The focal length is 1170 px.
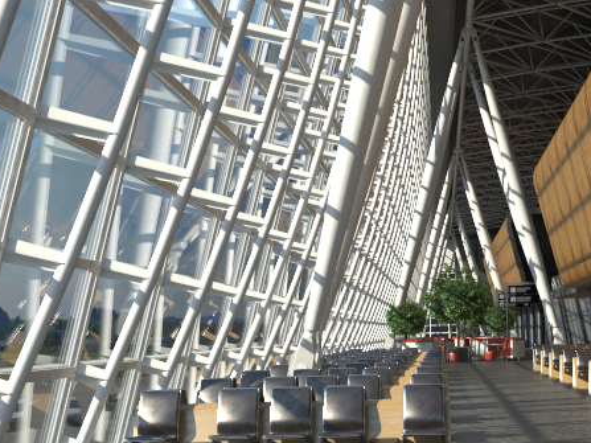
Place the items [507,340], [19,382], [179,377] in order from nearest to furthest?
[19,382], [179,377], [507,340]

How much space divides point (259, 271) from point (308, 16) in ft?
16.1

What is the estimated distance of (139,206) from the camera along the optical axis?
1365cm

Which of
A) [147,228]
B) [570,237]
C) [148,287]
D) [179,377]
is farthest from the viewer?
[570,237]

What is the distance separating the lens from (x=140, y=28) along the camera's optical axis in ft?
40.3

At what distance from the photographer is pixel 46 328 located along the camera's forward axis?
9.64 metres

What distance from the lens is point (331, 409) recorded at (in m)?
11.8

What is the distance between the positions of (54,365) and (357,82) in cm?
864

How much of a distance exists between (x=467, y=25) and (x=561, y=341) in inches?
573

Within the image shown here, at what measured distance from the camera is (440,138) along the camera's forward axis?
5079cm

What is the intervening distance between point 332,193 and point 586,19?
45.1 metres

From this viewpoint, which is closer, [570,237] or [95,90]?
[95,90]

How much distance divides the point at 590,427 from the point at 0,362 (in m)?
8.74

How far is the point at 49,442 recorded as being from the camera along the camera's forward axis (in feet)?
40.3

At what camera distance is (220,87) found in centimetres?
1238

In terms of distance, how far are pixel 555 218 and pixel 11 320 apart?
3546 cm

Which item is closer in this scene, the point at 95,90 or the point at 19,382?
the point at 19,382

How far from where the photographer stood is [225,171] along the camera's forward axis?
17.7 metres

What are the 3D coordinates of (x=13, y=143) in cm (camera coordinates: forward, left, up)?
(973, 224, 61)

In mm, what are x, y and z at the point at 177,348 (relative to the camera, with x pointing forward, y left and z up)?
(14927, 1475, -1613)

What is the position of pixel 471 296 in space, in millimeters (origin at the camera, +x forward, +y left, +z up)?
(50931, -7756, -3321)

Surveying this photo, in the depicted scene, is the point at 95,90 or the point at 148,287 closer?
the point at 95,90

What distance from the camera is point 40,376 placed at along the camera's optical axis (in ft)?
37.1
